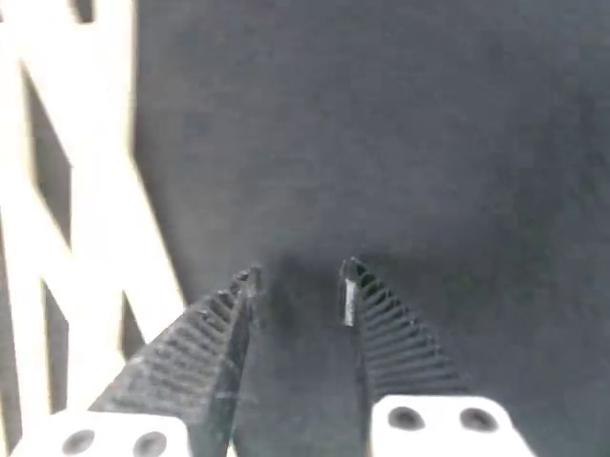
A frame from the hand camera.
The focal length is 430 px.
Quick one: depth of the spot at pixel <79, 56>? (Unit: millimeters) It's about 126 mm away.
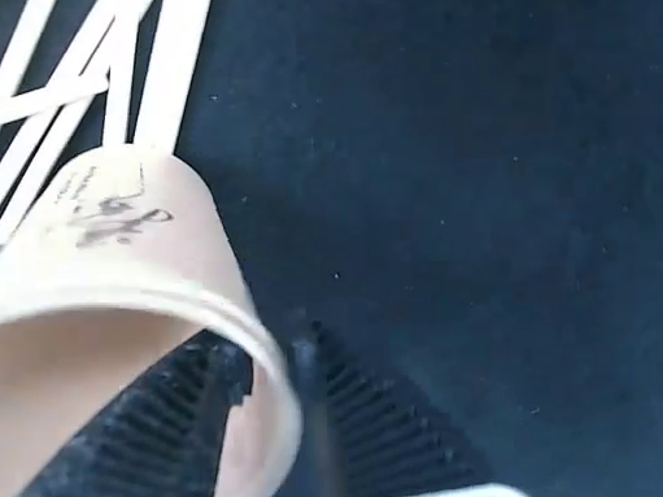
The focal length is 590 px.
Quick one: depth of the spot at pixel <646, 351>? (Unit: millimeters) It's about 234 mm away.
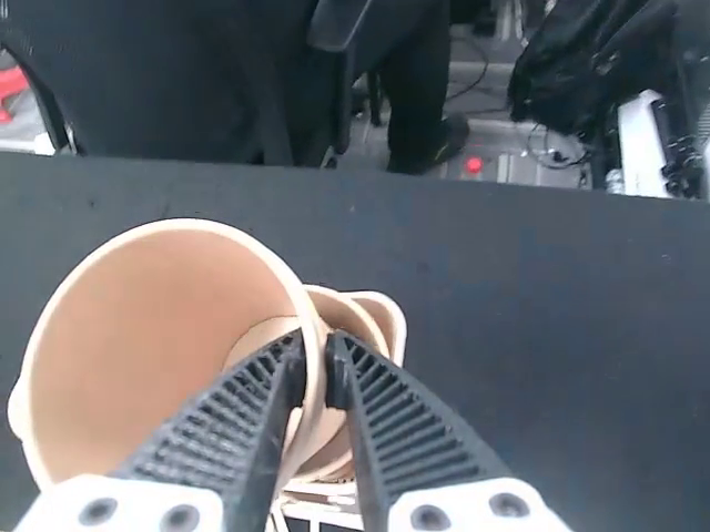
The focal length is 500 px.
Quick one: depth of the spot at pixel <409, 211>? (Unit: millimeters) It's about 387 mm away.
